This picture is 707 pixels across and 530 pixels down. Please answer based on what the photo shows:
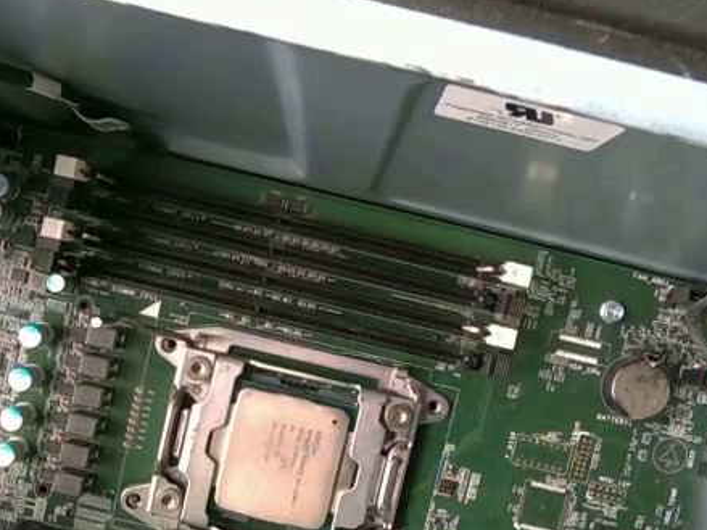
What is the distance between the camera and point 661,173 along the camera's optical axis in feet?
0.41

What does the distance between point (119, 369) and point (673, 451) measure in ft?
0.64

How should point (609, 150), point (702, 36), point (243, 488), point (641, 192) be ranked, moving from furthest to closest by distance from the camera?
1. point (243, 488)
2. point (641, 192)
3. point (609, 150)
4. point (702, 36)

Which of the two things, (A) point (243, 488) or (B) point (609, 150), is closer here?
(B) point (609, 150)

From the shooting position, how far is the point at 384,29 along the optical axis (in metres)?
0.07

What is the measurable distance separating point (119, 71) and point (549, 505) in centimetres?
19.1

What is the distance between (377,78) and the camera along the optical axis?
0.11 meters

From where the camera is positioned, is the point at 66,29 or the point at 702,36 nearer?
the point at 702,36

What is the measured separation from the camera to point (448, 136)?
0.13 meters

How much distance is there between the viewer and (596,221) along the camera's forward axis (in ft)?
0.58

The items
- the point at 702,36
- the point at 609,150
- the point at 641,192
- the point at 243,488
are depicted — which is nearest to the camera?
the point at 702,36

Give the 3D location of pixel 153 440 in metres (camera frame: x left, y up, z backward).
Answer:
(0.069, -0.061, -0.214)

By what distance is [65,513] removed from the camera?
8.33 inches

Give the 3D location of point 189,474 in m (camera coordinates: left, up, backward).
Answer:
(0.055, -0.070, -0.206)

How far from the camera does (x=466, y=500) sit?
0.713 ft

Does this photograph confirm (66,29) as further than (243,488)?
No

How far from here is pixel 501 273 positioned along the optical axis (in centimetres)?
20.8

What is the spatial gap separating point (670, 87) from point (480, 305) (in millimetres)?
146

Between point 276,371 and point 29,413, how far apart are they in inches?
3.39

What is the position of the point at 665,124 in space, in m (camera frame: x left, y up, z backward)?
(-0.035, 0.016, -0.074)

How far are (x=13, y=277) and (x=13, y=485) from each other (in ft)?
0.24

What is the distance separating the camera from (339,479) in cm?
20.9

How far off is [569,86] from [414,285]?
0.482 ft
